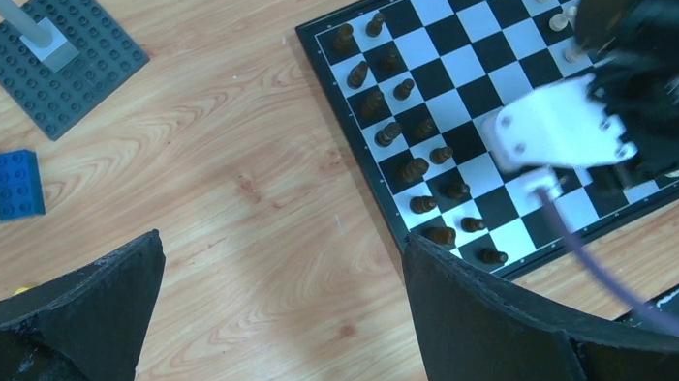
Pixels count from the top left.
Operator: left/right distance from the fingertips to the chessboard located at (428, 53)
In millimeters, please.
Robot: Roughly 144 mm right.
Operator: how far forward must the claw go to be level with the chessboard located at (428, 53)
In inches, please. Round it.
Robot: That'd be 12 in.
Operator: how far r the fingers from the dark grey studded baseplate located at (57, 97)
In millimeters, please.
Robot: Roughly 368 mm.
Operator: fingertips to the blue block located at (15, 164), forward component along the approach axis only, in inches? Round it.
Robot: Close to 7 in.
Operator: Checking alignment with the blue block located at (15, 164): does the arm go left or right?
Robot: Pretty sure it's left.
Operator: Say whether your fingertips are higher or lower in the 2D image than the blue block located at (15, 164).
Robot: The fingertips are lower in the 2D image.
